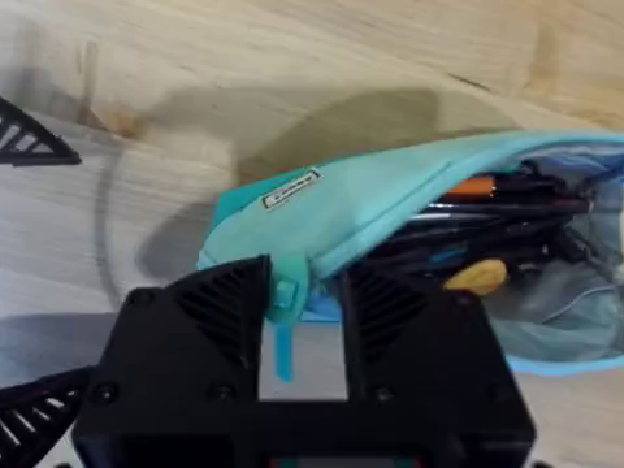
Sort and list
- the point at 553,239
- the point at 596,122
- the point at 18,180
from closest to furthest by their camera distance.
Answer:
the point at 18,180
the point at 553,239
the point at 596,122

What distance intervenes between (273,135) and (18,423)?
0.187 meters

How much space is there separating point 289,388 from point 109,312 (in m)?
0.122

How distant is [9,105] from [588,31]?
0.318 m

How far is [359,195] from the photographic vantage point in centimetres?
21.8

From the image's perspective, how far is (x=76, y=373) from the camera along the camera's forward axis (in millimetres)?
210

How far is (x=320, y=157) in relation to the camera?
0.934 ft

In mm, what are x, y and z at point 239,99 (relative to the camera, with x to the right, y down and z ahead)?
(-42, -78, 272)

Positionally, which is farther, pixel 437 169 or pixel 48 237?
pixel 48 237

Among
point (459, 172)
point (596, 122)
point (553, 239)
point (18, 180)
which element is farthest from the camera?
point (596, 122)

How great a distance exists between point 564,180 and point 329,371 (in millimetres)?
181

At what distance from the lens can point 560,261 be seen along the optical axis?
289 mm

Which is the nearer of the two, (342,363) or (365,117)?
(365,117)

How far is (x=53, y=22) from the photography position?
0.819 feet

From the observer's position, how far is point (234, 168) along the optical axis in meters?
0.278

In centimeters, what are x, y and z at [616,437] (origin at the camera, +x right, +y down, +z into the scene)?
(22.2, 14.9, 35.5)

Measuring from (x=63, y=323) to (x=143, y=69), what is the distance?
15.6cm

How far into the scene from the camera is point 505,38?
0.288m

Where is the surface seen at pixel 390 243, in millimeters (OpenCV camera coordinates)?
(43, 5, 261)

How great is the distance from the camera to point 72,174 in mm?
265

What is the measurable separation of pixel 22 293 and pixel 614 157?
1.080 ft

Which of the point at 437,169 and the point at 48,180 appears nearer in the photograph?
the point at 437,169

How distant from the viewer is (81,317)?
0.281 metres
